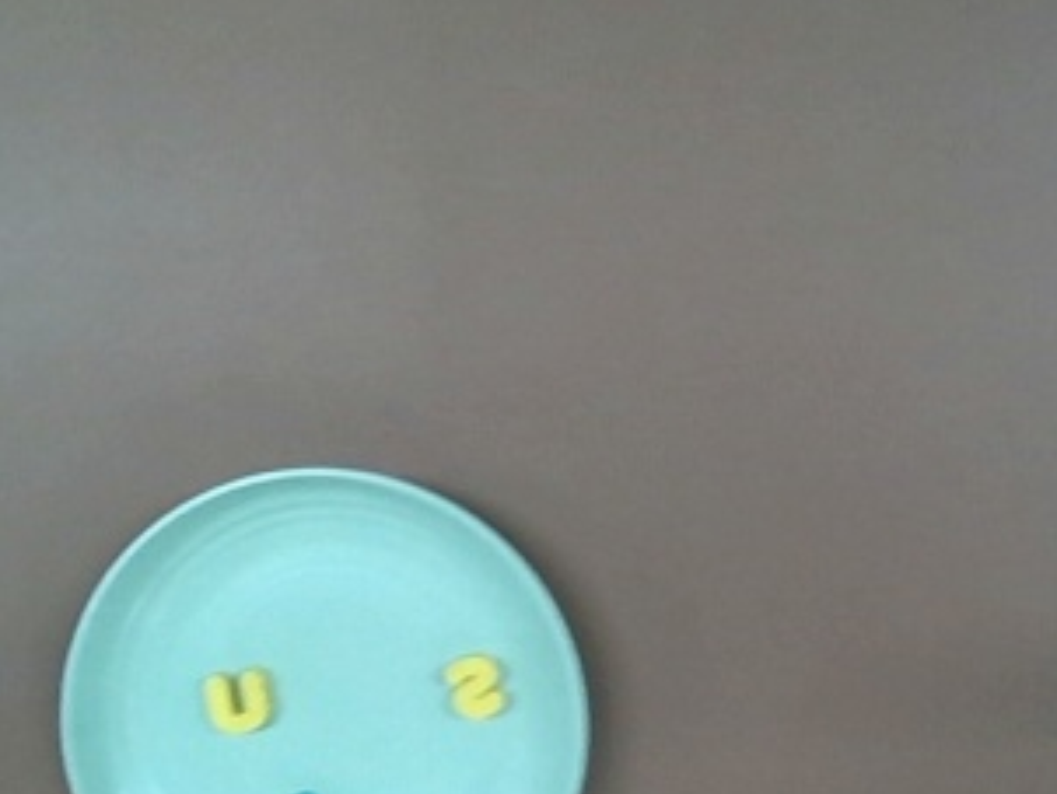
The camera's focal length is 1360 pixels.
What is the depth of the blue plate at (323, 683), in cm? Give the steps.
Real size ≈ 20.0 cm
Edge pixels: (61, 724), (586, 724)
Size in the image = 586 − 61 = 525 px
Depth = focal length × real size ÷ size in the image = 1360 × 20.0 ÷ 525 = 51.8 cm
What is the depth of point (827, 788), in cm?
53.7
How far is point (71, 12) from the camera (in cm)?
50.9
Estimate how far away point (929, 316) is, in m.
0.518
